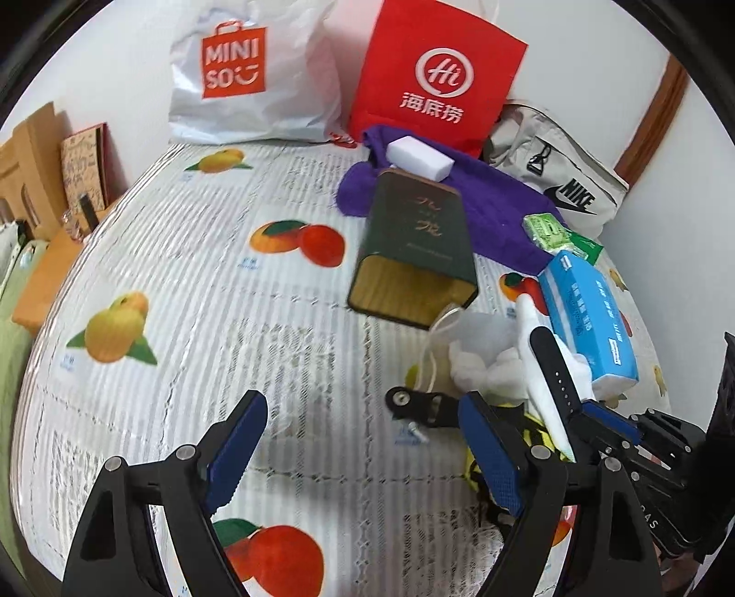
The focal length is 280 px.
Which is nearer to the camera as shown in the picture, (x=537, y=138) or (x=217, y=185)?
(x=217, y=185)

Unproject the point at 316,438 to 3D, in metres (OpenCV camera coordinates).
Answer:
(-0.027, 0.070, 0.153)

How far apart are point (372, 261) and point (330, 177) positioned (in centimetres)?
19.5

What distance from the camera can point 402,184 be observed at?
21.1 cm

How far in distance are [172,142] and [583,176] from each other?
70.5 centimetres

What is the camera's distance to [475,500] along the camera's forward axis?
0.491ft

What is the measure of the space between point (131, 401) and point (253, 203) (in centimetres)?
21.0

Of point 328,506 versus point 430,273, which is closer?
point 328,506

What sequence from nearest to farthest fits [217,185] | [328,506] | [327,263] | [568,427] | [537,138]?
[328,506]
[568,427]
[327,263]
[217,185]
[537,138]

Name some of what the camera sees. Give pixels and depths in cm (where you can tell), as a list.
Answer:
- fruit-print tablecloth [184,276]: 18.9 cm
- red bag [441,78]
- Miniso bag [244,74]
- dark green tin [414,248]: 16.9 cm

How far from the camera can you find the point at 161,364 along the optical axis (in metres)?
0.150

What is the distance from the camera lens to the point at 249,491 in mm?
126

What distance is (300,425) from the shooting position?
155 millimetres

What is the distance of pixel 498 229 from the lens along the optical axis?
26.4 centimetres

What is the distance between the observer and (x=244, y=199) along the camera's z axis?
250mm

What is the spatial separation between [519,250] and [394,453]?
9.90 inches

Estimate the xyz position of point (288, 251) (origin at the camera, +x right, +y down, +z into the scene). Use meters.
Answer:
(-0.062, -0.057, 0.226)

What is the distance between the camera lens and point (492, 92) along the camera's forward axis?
29.6cm
